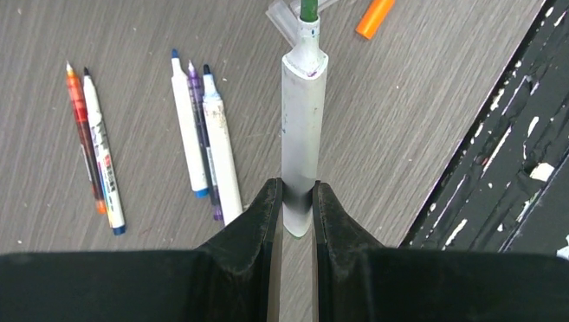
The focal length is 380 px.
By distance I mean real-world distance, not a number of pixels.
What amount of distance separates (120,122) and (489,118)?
27.3 cm

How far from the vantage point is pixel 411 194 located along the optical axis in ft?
0.887

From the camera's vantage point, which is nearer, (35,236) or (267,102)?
(267,102)

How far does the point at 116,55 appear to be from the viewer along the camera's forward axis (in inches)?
11.23

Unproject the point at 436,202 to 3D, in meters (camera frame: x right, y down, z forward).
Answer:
(0.110, 0.030, 0.268)

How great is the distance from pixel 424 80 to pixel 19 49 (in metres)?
0.311

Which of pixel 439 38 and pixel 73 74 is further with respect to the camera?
pixel 73 74

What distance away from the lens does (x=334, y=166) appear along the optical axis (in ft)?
0.904

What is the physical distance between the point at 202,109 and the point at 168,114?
3.1cm

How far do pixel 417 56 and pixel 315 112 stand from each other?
0.554 feet

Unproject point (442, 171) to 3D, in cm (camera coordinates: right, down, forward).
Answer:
(11.3, 0.8, 26.3)

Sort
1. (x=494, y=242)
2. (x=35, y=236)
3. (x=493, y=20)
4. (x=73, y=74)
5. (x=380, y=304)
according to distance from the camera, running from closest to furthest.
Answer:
(x=380, y=304) < (x=493, y=20) < (x=494, y=242) < (x=73, y=74) < (x=35, y=236)

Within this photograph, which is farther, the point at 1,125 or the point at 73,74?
the point at 1,125

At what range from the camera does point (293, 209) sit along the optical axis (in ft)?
0.465

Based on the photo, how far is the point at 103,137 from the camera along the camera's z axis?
11.72 inches

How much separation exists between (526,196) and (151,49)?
290 millimetres

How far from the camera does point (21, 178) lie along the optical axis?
325mm

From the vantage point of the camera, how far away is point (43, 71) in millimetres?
299

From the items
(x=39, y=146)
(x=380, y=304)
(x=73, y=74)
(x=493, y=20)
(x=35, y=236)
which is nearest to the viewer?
(x=380, y=304)

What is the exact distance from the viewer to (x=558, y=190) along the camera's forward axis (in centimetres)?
24.9

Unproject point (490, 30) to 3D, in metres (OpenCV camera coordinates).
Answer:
(0.136, -0.086, 0.237)

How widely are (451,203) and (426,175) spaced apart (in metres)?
0.028

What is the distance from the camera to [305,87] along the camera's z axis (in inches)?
4.09
